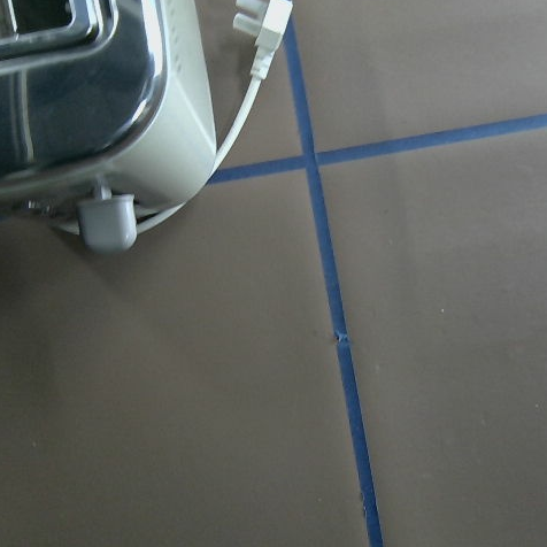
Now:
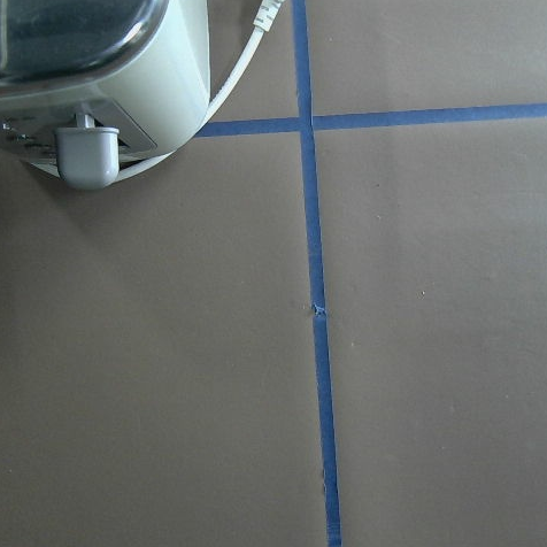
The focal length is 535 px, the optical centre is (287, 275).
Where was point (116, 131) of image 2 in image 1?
[131, 197]
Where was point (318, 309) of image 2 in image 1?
[341, 336]
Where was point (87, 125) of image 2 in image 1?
[104, 197]
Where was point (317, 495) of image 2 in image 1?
[358, 520]
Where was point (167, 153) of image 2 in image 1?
[181, 203]
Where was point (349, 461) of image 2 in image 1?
[386, 483]
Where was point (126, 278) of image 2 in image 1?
[155, 325]
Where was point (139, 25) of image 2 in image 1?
[143, 104]
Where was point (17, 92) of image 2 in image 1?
[40, 178]
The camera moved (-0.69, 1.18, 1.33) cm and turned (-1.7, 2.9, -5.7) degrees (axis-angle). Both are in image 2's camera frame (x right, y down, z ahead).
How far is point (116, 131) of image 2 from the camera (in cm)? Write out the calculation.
Same point in image 1: (131, 197)
Lens distortion: small
With the camera's turn undone = (131, 197) rotated by (1.7, -2.9, 5.7) degrees = (110, 163)
Shift in y = 163 - 131 = 32 px
Pixels from centre = 163 - 275 = -112 px
Depth = (focal length · move down - pixels from centre · move ahead) / shift = (535 · 1.18 - (-112) · 1.33) / 32 = (631.3 - (-148.96)) / 32 = 780.26 / 32 = 24.4 cm
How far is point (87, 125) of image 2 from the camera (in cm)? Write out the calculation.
Same point in image 1: (104, 197)
Lens distortion: small
With the camera's turn undone = (104, 197) rotated by (1.7, -2.9, 5.7) degrees = (82, 159)
Shift in y = 159 - 125 = 34 px
Pixels from centre = 159 - 275 = -116 px
Depth = (focal length · move down - pixels from centre · move ahead) / shift = (535 · 1.18 - (-116) · 1.33) / 34 = (631.3 - (-154.28)) / 34 = 785.58 / 34 = 23.1 cm
